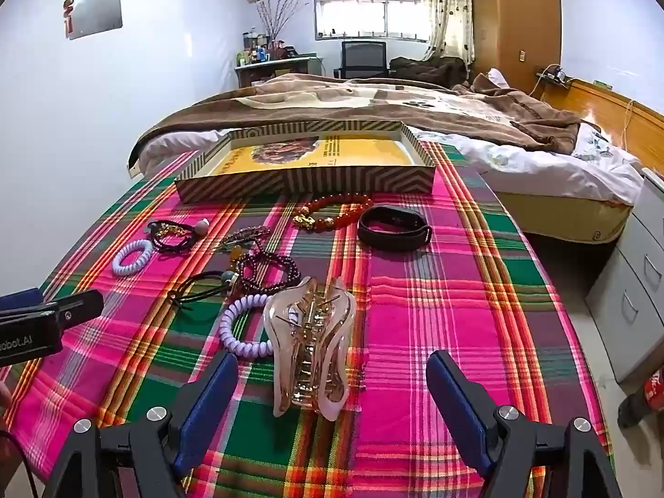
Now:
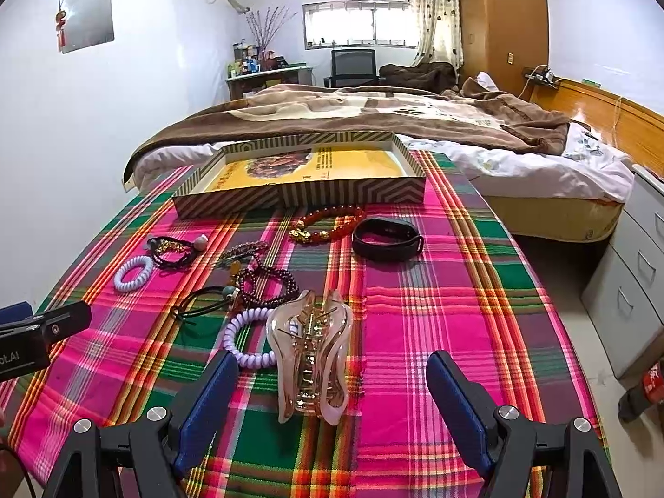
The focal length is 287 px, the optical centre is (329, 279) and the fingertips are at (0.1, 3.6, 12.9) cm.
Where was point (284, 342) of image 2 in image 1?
[282, 331]
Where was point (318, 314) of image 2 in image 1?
[320, 301]
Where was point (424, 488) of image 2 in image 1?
[424, 490]
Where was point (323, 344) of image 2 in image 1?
[324, 334]
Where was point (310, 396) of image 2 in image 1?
[308, 389]
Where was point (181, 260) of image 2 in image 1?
[181, 244]
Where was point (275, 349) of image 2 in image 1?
[273, 338]
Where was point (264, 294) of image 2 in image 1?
[265, 280]
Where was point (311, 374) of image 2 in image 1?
[310, 365]
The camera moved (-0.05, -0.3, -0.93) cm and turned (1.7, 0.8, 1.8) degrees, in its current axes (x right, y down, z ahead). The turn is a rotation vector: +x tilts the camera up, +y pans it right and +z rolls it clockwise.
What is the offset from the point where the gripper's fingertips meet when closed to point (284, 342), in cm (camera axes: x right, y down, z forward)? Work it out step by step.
Same point in image 1: (282, 331)
Lens distortion: small
Corrected for the turn = (282, 331) rotated by (-1.7, -0.8, -1.8) degrees = (279, 342)
Shift in x = 279 - 284 = -5 px, too small to triangulate
Depth by eye ≈ 14.2 cm
Right of the camera = (x - centre x) × depth / focal length = (284 - 329) × 14.2 / 287 = -2.2 cm
Down from the camera = (y - centre y) × depth / focal length = (342 - 279) × 14.2 / 287 = 3.1 cm
From the fingertips = (right, down, depth) - fingertips = (-2.2, 3.1, 14.2) - (0.1, 3.6, 12.9) = (-2.3, -0.5, 1.3) cm
Would closing now pinch that exact spot? maybe
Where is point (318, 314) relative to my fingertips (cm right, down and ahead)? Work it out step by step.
Same point in image 1: (320, 301)
Lens distortion: small
Corrected for the turn = (320, 301) rotated by (-1.7, -0.8, -1.8) degrees = (317, 310)
Shift in y = 310 - 314 = -4 px, too small to triangulate
Depth by eye ≈ 15.3 cm
Right of the camera = (x - centre x) × depth / focal length = (318 - 329) × 15.3 / 287 = -0.6 cm
Down from the camera = (y - centre y) × depth / focal length = (314 - 279) × 15.3 / 287 = 1.9 cm
From the fingertips = (right, down, depth) - fingertips = (-0.6, 1.9, 15.3) - (0.1, 3.6, 12.9) = (-0.7, -1.7, 2.4) cm
Would closing now pinch that exact spot? no
